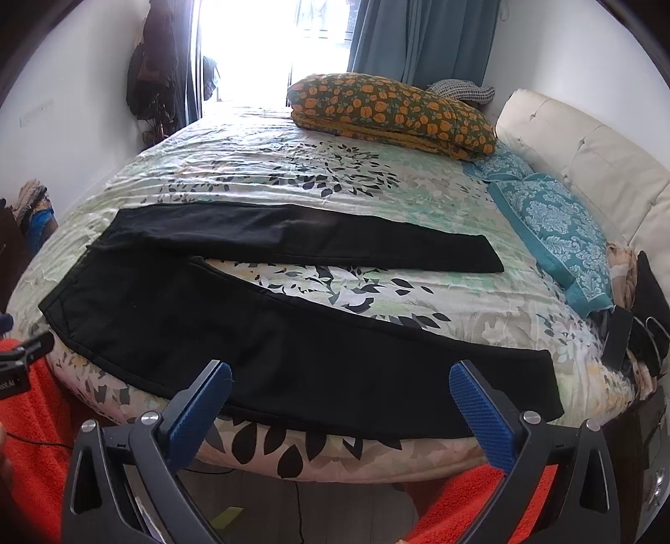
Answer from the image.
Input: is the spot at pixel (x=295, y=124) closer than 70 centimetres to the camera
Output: Nope
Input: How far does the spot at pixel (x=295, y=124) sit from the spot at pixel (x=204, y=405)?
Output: 128.3 centimetres
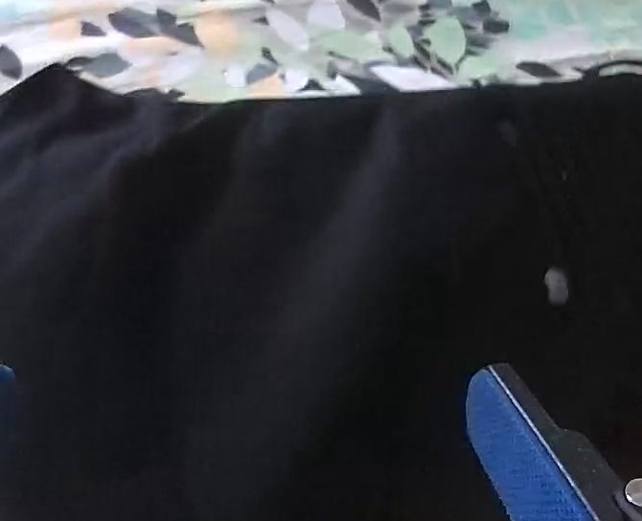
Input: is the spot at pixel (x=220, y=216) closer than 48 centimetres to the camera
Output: Yep
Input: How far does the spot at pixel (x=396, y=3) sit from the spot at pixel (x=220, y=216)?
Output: 26.2 centimetres
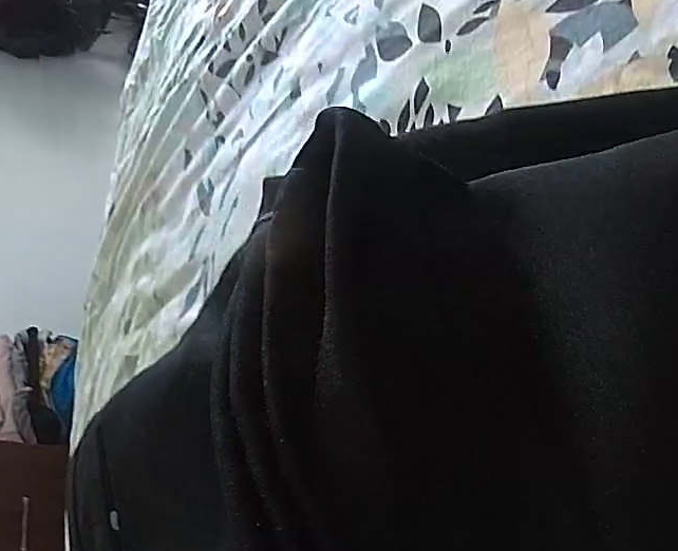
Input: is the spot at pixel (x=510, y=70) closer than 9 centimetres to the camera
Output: Nope
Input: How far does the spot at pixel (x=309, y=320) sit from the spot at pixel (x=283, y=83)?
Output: 30.4 centimetres
